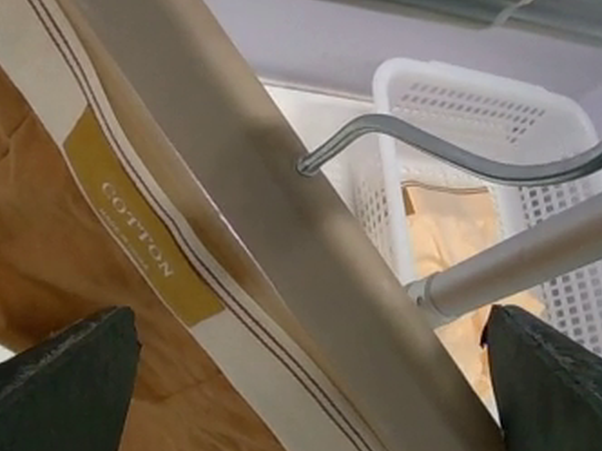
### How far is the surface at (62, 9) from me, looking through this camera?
12.7 centimeters

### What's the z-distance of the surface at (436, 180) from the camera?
67.6 centimeters

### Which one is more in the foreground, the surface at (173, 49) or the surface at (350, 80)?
the surface at (173, 49)

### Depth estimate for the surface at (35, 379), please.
10.5 centimeters

